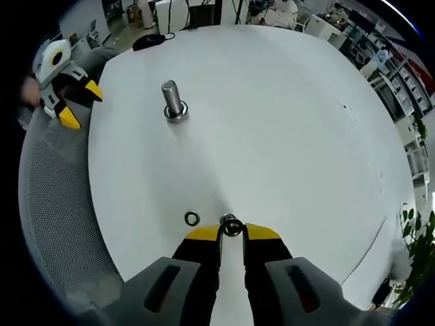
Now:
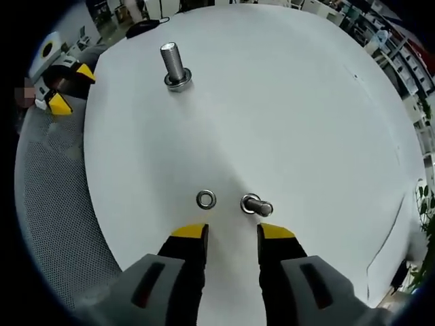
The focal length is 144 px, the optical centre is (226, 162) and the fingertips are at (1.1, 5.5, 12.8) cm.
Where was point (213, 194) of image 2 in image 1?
[198, 215]
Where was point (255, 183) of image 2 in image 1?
[238, 202]
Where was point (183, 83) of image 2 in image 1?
[180, 117]
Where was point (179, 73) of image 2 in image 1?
[177, 108]
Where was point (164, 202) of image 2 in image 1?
[159, 216]
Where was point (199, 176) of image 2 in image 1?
[189, 198]
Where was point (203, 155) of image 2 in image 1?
[195, 179]
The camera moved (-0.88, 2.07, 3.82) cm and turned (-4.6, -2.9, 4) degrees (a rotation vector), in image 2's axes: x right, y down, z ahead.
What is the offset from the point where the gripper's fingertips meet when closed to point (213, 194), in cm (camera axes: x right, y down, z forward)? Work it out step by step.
Same point in image 1: (198, 215)
Lens distortion: small
Corrected for the turn = (198, 215) rotated by (4.6, 2.9, -4) degrees = (209, 203)
Disparity in y = 203 - 194 = 9 px, too small to triangulate
Estimated depth ≈ 14.0 cm
Right of the camera = (x - centre x) * depth / focal length = (213 - 226) * 14.0 / 144 = -1.3 cm
Down from the camera = (y - centre y) * depth / focal length = (194 - 162) * 14.0 / 144 = 3.1 cm
From the fingertips = (right, down, depth) - fingertips = (-1.3, 3.1, 14.0) - (1.1, 5.5, 12.8) = (-2.4, -2.4, 1.2) cm
Between the fingers? no
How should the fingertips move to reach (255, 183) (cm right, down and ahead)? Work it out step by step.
Same point in image 1: (238, 202)
Lens distortion: small
Corrected for the turn = (238, 202) rotated by (4.6, 2.9, -4) degrees = (247, 189)
Disparity in x = 247 - 255 = -8 px, too small to triangulate
Estimated depth ≈ 14.3 cm
Right of the camera = (x - centre x) * depth / focal length = (255 - 226) * 14.3 / 144 = 2.9 cm
Down from the camera = (y - centre y) * depth / focal length = (183 - 162) * 14.3 / 144 = 2.1 cm
From the fingertips = (right, down, depth) - fingertips = (2.9, 2.1, 14.3) - (1.1, 5.5, 12.8) = (1.8, -3.4, 1.5) cm
Between the fingers? no
